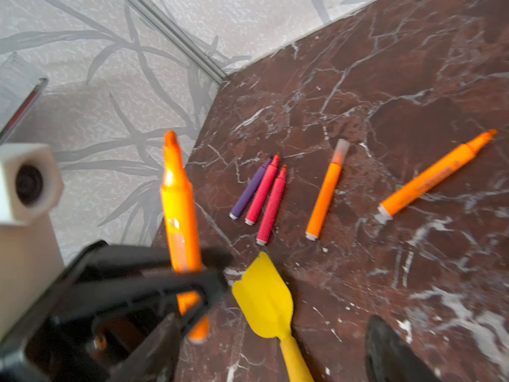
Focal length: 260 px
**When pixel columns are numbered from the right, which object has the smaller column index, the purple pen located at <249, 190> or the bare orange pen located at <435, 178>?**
the bare orange pen

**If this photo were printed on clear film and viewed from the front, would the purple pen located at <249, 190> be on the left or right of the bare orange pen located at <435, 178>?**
left

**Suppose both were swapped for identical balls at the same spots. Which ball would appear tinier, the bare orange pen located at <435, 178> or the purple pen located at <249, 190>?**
the purple pen

